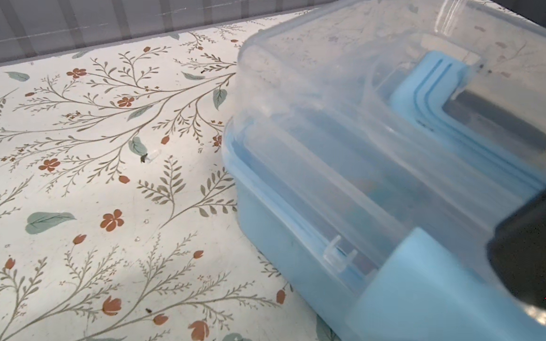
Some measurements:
[request] For this image, is the camera closer to the spot at (140,117) or not, when compared with the spot at (331,310)?
[reply] no
[request] Has the spot at (314,225) got more than 20 cm of space between it and the camera?
[reply] no
[request] I want to know how far the spot at (435,117) is from the camera. In cm, please.
[reply] around 11.8 cm
[request] Pick the farther one: the spot at (331,177) or the spot at (135,257).
[reply] the spot at (135,257)
[request] Taking 5.6 cm as the threshold, is the spot at (376,211) beyond it from the camera?
[reply] yes
[request] Could you work out the distance between the spot at (376,211) and the spot at (435,117) in cm?
[reply] around 3.8 cm
